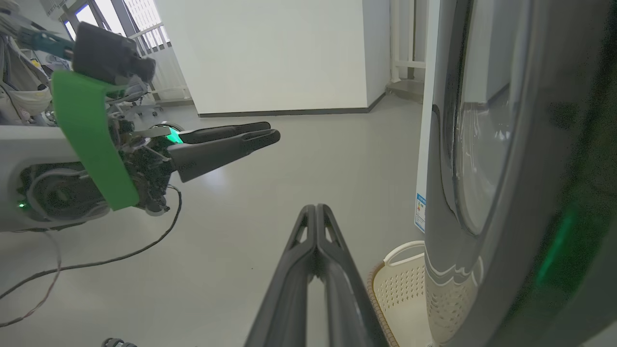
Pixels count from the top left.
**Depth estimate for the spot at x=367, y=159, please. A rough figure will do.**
Around 40 inches

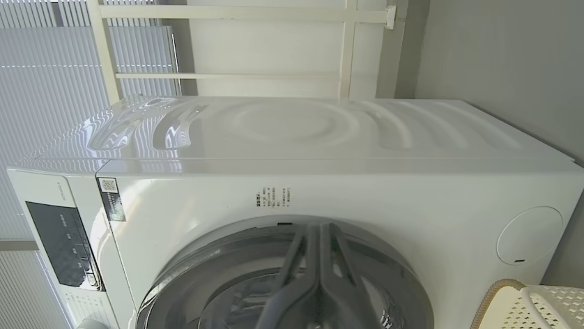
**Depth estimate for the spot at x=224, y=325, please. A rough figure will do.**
Around 22 inches

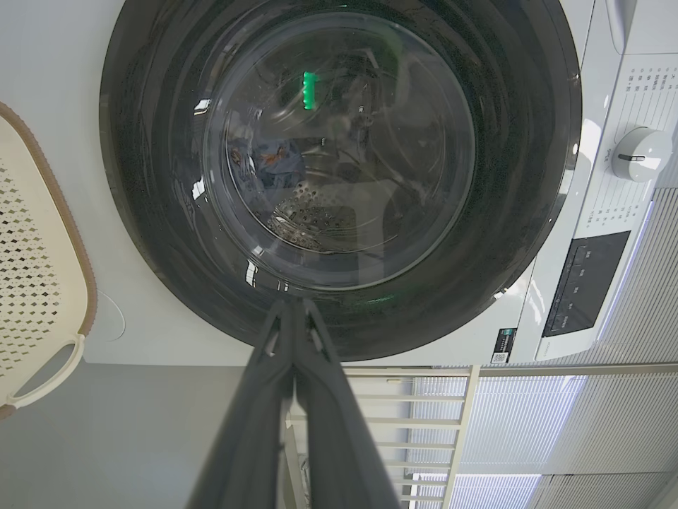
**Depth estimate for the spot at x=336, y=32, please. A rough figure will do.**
Around 12 inches

